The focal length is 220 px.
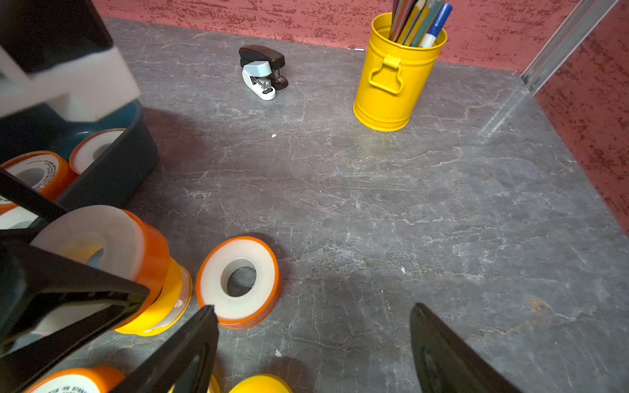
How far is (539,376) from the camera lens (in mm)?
185

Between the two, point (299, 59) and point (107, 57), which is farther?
point (299, 59)

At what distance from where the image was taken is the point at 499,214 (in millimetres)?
270

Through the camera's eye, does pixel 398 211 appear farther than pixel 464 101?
No

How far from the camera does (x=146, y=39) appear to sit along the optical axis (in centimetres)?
45.8

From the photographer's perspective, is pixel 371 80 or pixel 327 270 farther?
pixel 371 80

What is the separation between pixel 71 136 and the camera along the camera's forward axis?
0.957 feet

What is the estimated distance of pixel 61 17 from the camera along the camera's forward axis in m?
0.074

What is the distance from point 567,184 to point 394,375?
341mm

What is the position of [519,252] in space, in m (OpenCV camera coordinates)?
(0.232, 0.062, 0.244)

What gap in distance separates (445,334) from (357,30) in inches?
21.96

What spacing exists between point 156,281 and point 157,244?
23mm

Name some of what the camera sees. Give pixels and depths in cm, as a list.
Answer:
- yellow roll [163, 306]: 17.1 cm

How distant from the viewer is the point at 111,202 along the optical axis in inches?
9.01

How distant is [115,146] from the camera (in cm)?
21.4

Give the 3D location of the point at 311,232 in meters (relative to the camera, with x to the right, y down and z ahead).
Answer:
(0.001, 0.042, 0.246)

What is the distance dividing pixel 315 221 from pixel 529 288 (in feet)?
0.745

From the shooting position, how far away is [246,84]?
15.14 inches
